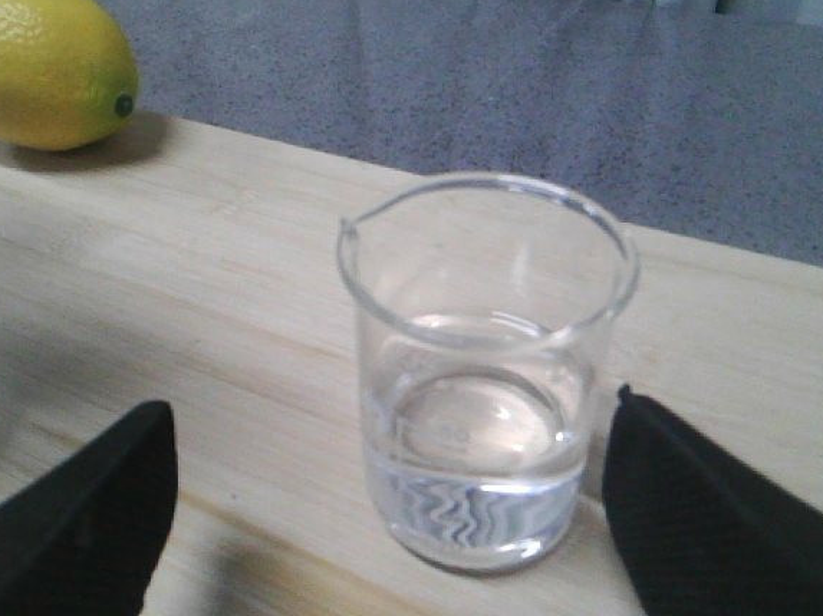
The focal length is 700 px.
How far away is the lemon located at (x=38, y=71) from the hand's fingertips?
Roughly 0.199 m
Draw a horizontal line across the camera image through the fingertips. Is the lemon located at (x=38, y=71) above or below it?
Above
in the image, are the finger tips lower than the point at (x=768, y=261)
Yes
